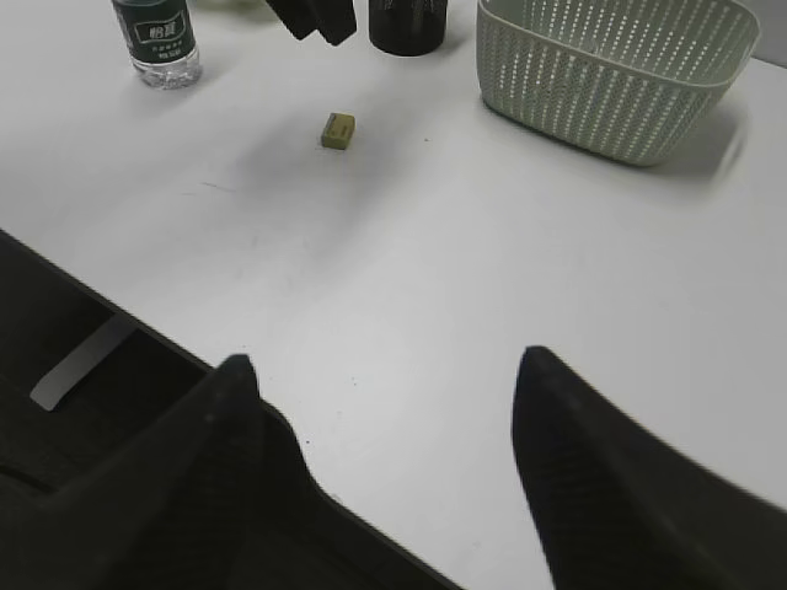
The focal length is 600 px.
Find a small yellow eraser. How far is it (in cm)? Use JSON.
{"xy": [340, 128], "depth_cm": 50.4}
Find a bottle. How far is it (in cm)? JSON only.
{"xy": [154, 25], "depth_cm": 50.5}
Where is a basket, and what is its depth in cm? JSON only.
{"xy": [612, 76], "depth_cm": 44.3}
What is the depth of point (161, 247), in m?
0.439
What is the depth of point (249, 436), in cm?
11.0
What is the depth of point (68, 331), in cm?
120.9
